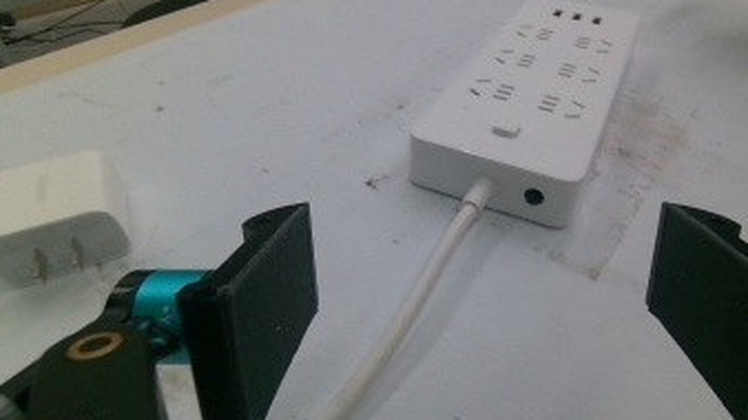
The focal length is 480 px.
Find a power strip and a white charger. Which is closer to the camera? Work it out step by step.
Power strip: pixel (510, 129), depth ≈ 23.4 cm
White charger: pixel (54, 217), depth ≈ 18.9 cm
Compare the depths: 18.9 < 23.4
Closer: white charger
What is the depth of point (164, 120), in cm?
29.1
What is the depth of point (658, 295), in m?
0.10
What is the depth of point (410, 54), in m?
0.36
